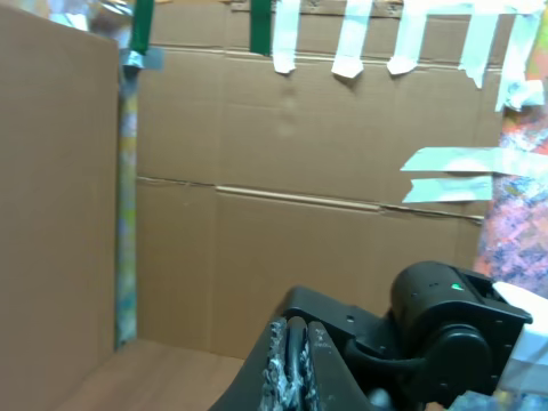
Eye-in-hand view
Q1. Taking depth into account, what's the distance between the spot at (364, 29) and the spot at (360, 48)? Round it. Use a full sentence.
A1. The segment joining the spot at (364, 29) and the spot at (360, 48) has a length of 4cm.

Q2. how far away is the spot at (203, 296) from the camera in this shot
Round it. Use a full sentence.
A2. The spot at (203, 296) lies at roughly 96cm from the camera.

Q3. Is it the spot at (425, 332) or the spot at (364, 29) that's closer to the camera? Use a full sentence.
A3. In the comparison between the spot at (425, 332) and the spot at (364, 29), the closer to the camera is the spot at (425, 332).

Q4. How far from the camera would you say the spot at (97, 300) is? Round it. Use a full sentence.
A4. Measured from the camera, the spot at (97, 300) is 89cm away.

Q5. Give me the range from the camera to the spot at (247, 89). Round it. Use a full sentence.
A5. From the lens, the spot at (247, 89) is about 82cm away.

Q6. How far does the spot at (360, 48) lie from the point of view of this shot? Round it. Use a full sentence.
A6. Measured from the camera, the spot at (360, 48) is 75cm away.

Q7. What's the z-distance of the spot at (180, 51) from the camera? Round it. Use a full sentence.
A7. The camera depth at the spot at (180, 51) is 85cm.

